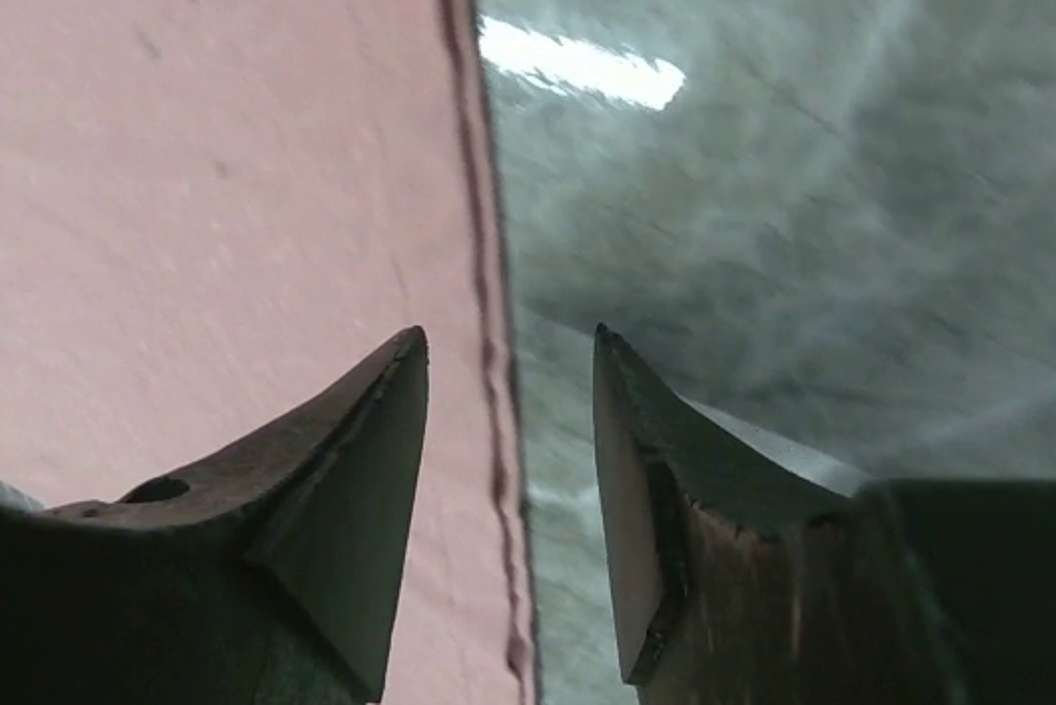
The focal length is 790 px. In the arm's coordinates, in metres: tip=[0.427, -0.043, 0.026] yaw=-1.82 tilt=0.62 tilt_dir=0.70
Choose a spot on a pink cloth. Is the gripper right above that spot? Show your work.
Pink cloth: at (184, 138)
Where the gripper would land: (535, 319)
Error right in the image ≈ -0.098 m
Error up in the image ≈ 0.019 m
Image right, in the arm's axes = (cos(yaw), sin(yaw)) = (cos(-1.82), sin(-1.82)) = (-0.247, -0.969)
Image up, in the arm's axes = (-sin(yaw), cos(yaw)) = (0.969, -0.247)
Move = error right × image right + error up × image up = -0.098 × (-0.247, -0.969) + 0.019 × (0.969, -0.247) = (0.043, 0.090) m
Target = tip + move = (0.427, -0.043) + (0.043, 0.090) = (0.470, 0.047) m
Distance to move = √(0.043² + 0.090²) = 0.100 m
Lined up (within 0.02 m)? 0.100 ≥ 0.02, so no
